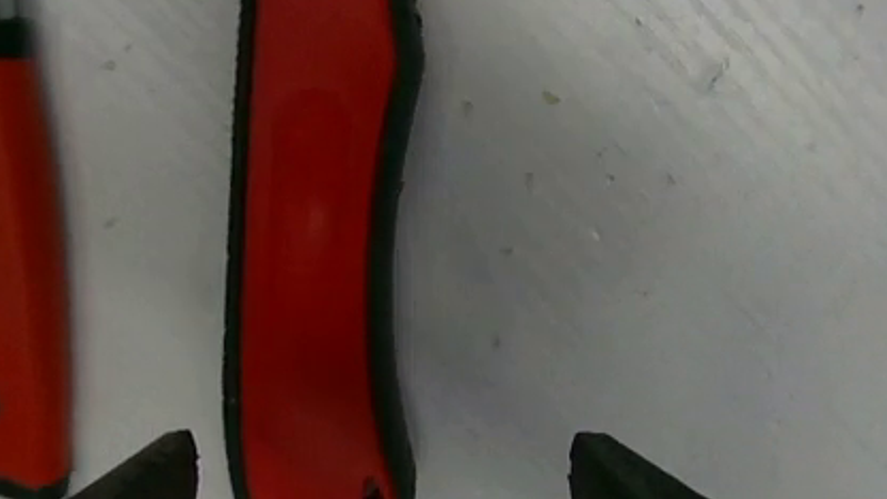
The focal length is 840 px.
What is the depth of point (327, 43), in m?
0.139
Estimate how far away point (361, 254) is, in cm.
15.3
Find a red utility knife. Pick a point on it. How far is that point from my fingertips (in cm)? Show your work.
Where the fingertips would meet: pixel (378, 455), depth ~ 14.9 cm
Red utility knife: pixel (329, 52), depth ~ 13.9 cm
Forward = object depth - fingertip depth = 13.9 - 14.9 = -1.0 cm
Right of the fingertips ~ -0.8 cm
Down from the fingertips ~ -6.8 cm
Total distance = sqrt(forward**2 + right**2 + down**2) = sqrt((-1.0)**2 + (-0.8)**2 + (-6.8)**2) = 6.9 cm
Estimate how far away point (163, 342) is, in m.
0.185
